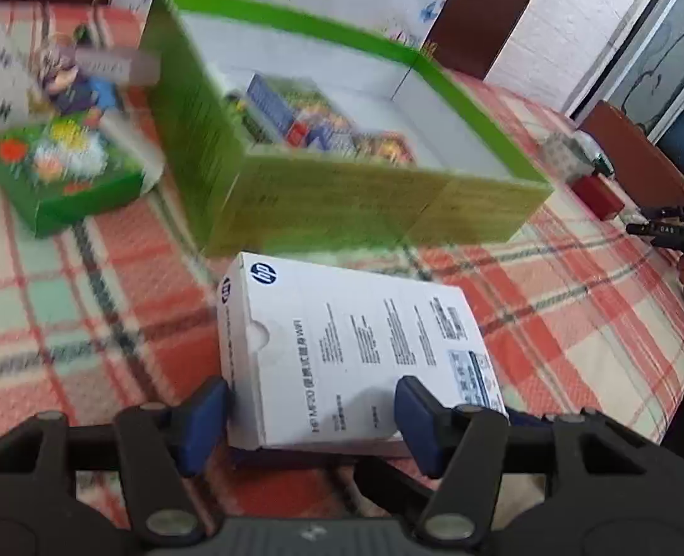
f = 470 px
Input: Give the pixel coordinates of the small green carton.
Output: (69, 173)
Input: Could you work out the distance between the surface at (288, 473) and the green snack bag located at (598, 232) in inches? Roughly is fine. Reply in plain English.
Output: This photo doesn't show any green snack bag.
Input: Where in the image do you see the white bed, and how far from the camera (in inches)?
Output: I can't answer that: there isn't a white bed in the photo.
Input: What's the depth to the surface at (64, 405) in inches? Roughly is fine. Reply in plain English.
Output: Maybe 6 inches.
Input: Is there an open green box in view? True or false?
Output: True.
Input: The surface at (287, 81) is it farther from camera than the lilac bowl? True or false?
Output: I'd need a view that shows the lilac bowl, and this one doesn't.
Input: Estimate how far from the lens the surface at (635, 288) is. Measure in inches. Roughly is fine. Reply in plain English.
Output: The camera is 20 inches from the surface at (635, 288).
